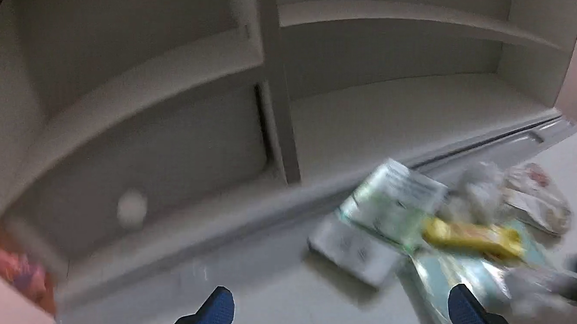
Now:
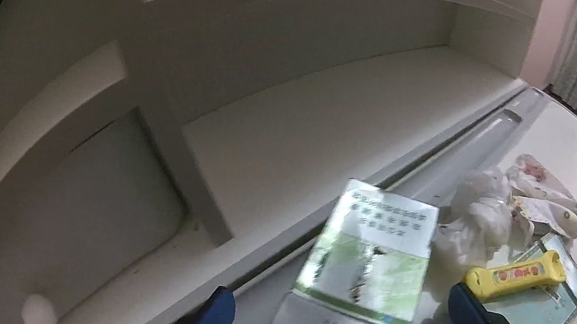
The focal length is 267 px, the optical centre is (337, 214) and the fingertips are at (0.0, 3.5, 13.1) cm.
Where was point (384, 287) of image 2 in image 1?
[396, 224]
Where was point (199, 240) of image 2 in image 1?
[274, 181]
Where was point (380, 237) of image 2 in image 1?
[401, 196]
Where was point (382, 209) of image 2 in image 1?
[407, 180]
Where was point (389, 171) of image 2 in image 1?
[421, 158]
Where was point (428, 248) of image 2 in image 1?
[433, 209]
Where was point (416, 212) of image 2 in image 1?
[430, 186]
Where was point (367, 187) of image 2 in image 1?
[399, 165]
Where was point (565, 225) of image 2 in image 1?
[549, 219]
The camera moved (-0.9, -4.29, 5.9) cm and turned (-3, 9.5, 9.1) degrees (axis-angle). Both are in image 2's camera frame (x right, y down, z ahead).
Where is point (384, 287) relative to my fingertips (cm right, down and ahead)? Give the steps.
Same point in image 1: (396, 224)
Lens distortion: small
Without the rotation = (396, 224) rotated by (3, -9.5, -9.1) degrees = (351, 204)
Shift in y = 204 - 287 = -83 px
Pixels from centre = 204 - 214 = -10 px
Depth = (focal length × move down - pixels from centre × move ahead) / shift = (267 × (-4.29) - (-10) × 5.9) / (-83) = (-1145.43 - (-59)) / (-83) = -1086.43 / (-83) = 13.1 cm
Right of the camera = (x - centre x) × depth / focal length = (384 - 337) × 13.1 / 267 = 2.3 cm
Down from the camera = (y - centre y) × depth / focal length = (287 - 214) × 13.1 / 267 = 3.6 cm
Offset = (right, down, depth) - fingertips = (2.3, 3.6, 13.1) - (0.0, 3.5, 13.1) = (2.3, 0.1, 0.0) cm
Would closing now pinch that exact spot? maybe
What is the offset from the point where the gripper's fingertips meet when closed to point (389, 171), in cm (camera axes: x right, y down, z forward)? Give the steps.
Same point in image 1: (421, 158)
Lens distortion: too large to triangulate
Estimated depth ≈ 18.7 cm
Right of the camera = (x - centre x) × depth / focal length = (389 - 337) × 18.7 / 267 = 3.6 cm
Down from the camera = (y - centre y) × depth / focal length = (171 - 214) × 18.7 / 267 = -3.0 cm
Offset = (right, down, depth) - fingertips = (3.6, -3.0, 18.7) - (0.0, 3.5, 13.1) = (3.6, -6.5, 5.6) cm
Would closing now pinch that exact spot? no
